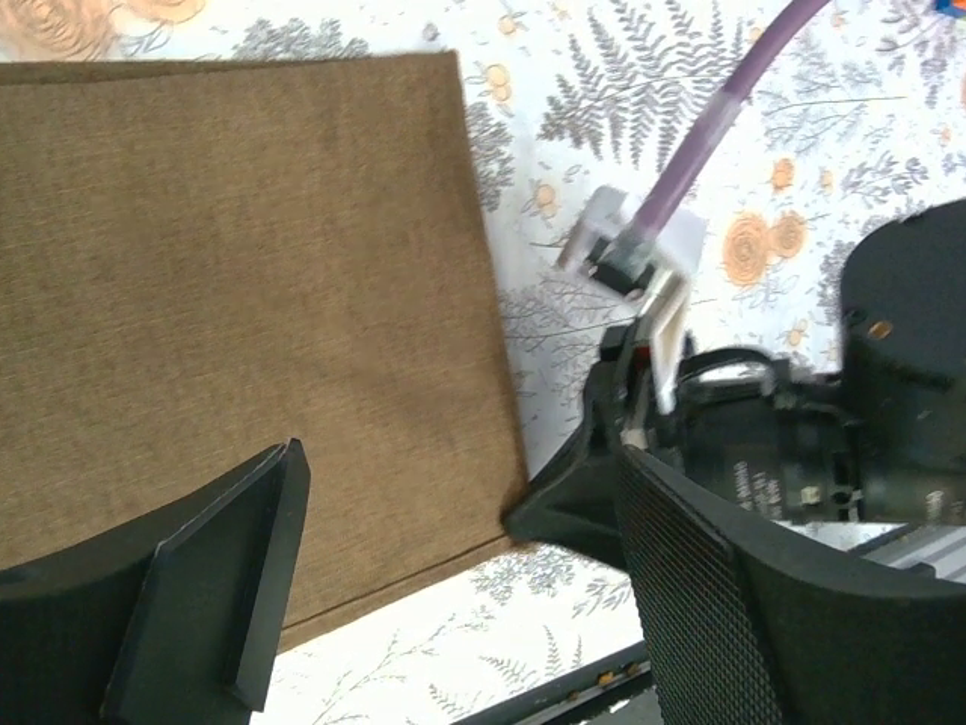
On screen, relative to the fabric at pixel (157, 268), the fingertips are lower.
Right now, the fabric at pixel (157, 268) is 6.3 inches from the gripper tips.
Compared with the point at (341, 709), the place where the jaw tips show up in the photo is higher.
